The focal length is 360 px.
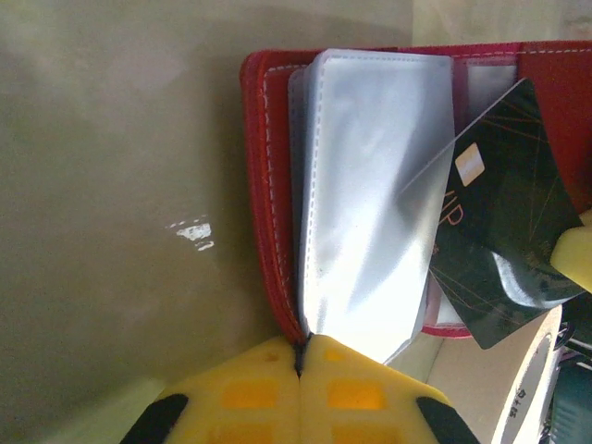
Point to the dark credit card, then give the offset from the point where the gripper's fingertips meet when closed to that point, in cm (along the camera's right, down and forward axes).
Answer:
(504, 231), offset (6.7, -2.7, 2.3)

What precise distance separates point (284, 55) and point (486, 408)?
0.183 m

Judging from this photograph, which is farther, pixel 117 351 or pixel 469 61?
pixel 469 61

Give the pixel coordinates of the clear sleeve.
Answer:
(370,185)

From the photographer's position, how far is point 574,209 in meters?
0.122

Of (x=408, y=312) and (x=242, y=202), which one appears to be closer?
(x=242, y=202)

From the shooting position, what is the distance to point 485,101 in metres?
0.102

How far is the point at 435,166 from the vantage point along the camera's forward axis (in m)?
0.100

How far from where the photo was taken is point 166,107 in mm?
63

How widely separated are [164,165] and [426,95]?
0.210 ft

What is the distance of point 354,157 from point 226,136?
0.027 m

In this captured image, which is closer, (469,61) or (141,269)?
(141,269)

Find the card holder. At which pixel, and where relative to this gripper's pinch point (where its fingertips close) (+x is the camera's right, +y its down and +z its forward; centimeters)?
(264, 185), offset (-0.7, -3.7, -2.5)

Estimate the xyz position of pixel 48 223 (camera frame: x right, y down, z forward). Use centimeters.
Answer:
(-3.8, 0.0, 5.5)

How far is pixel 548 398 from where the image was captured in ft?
2.141

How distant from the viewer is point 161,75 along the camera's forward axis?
61mm

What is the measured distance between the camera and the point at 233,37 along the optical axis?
68mm

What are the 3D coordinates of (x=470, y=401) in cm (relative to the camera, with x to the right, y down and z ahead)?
(8.5, 8.8, 17.5)

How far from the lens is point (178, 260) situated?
0.072 m

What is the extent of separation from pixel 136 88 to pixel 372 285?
7.3 cm
